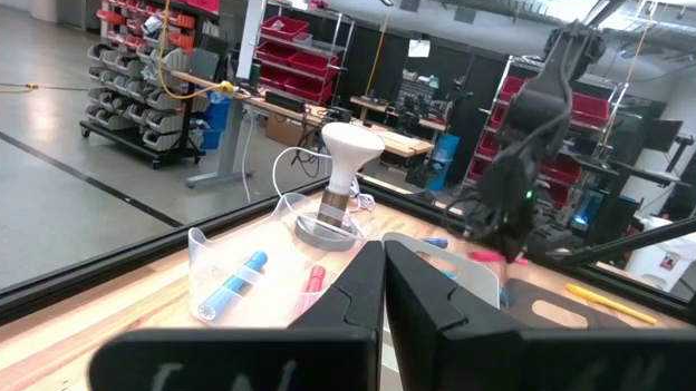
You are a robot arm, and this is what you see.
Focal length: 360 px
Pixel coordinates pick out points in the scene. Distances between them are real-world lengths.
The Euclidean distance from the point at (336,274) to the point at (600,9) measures 4.84 m.
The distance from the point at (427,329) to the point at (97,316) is 0.34 m.
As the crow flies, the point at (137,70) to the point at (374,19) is 2.73 m.
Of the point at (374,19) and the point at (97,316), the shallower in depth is the point at (97,316).
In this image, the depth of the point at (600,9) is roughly 3.85 m.
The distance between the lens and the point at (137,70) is 2.93 m.
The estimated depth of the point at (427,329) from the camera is 0.06 m.
